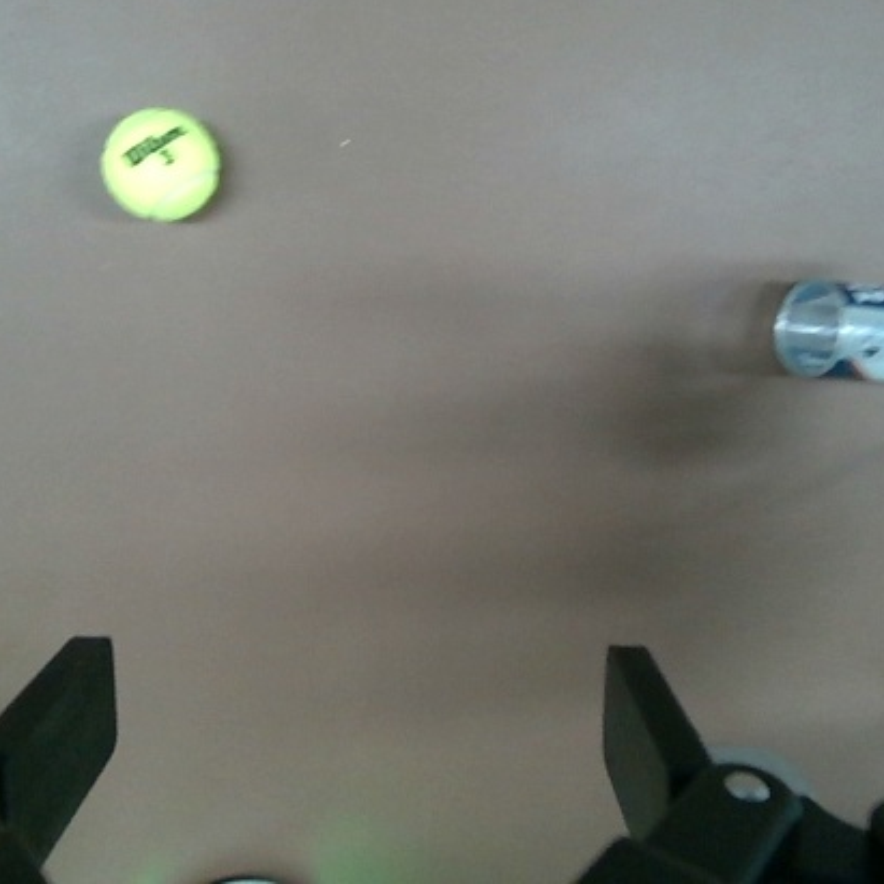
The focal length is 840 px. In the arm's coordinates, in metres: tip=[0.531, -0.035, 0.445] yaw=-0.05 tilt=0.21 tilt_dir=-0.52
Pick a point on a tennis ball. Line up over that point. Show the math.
Tennis ball: pixel (160, 162)
Spot straight below the gripper: (283, 354)
Gap right in the image ≈ -0.071 m
Gap up in the image ≈ 0.130 m
Image right, in the arm's axes = (cos(yaw), sin(yaw)) = (cos(-0.05), sin(-0.05)) = (0.999, -0.050)
Image up, in the arm's axes = (-sin(yaw), cos(yaw)) = (0.050, 0.999)
Move = gap right × image right + gap up × image up = -0.071 × (0.999, -0.050) + 0.130 × (0.050, 0.999) = (-0.064, 0.133) m
Goal = tip + move = (0.531, -0.035) + (-0.064, 0.133) = (0.467, 0.098) m
Distance to move = √((-0.064)² + 0.133²) = 0.148 m
Lined up before the move (within 0.02 m)? 0.148 ≥ 0.02, so no
